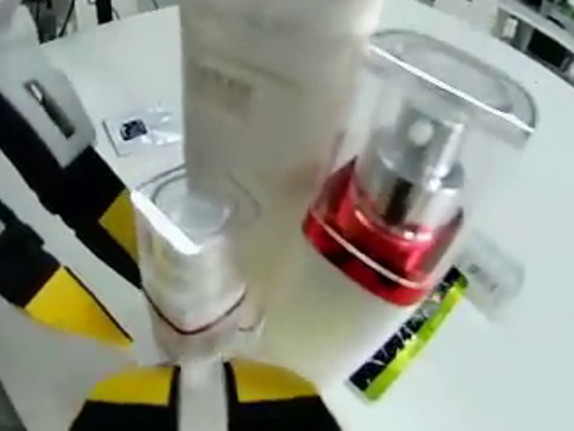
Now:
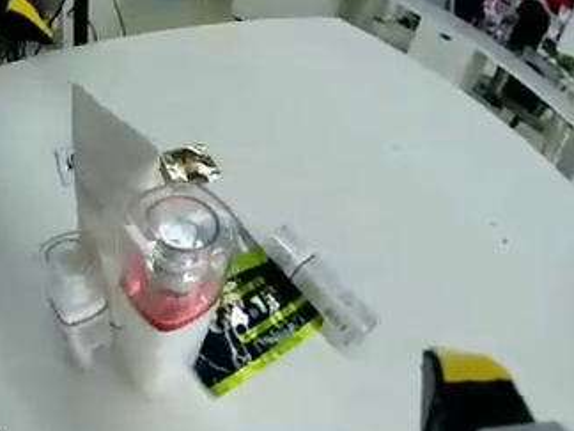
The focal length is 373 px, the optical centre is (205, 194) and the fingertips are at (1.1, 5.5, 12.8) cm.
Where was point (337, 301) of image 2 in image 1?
[486, 256]
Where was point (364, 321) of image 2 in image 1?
[512, 274]
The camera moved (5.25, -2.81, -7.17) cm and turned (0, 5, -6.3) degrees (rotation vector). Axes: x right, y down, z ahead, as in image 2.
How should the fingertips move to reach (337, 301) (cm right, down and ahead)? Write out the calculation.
In image 1: (486, 256)
Lens distortion: too large to triangulate
Estimated depth ≈ 28.0 cm
Right of the camera ≈ 10.7 cm
Down from the camera ≈ 8.6 cm
Offset = (right, down, depth) - fingertips = (10.7, 8.6, 28.0) - (1.1, 5.5, 12.8) = (9.6, 3.1, 15.2) cm
Between the fingers? no
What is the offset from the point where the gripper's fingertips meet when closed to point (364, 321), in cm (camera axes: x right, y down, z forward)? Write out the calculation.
In image 1: (512, 274)
Lens distortion: too large to triangulate
Estimated depth ≈ 26.7 cm
Right of the camera ≈ 12.7 cm
Down from the camera ≈ 10.2 cm
Offset = (right, down, depth) - fingertips = (12.7, 10.2, 26.7) - (1.1, 5.5, 12.8) = (11.6, 4.7, 13.9) cm
Between the fingers? no
